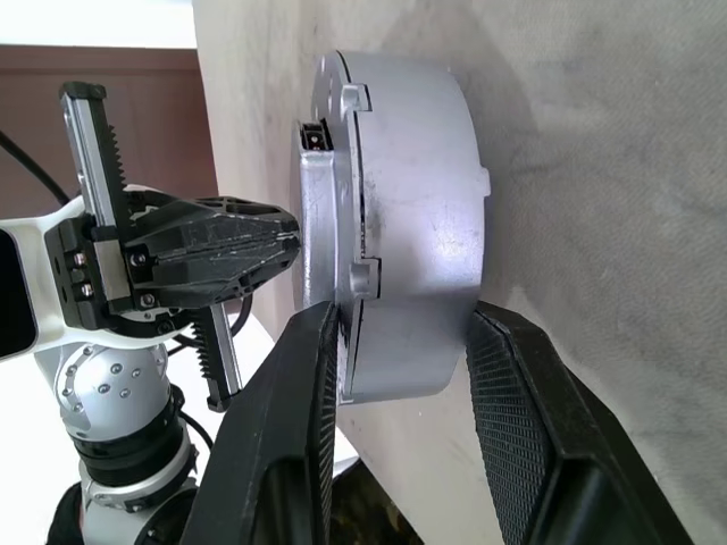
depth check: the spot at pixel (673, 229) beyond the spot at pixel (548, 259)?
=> no
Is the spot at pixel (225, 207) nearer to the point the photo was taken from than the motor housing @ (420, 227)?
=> no
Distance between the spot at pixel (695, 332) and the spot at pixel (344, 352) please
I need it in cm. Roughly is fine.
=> 6
